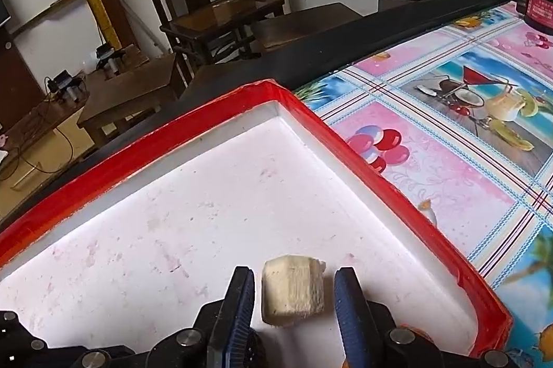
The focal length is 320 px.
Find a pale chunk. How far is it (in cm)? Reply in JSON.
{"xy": [293, 295], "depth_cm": 11.7}
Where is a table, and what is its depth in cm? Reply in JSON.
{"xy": [544, 169], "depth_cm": 16.1}
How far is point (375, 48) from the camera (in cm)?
27.4
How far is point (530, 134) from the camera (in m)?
0.18
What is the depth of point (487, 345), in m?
0.10
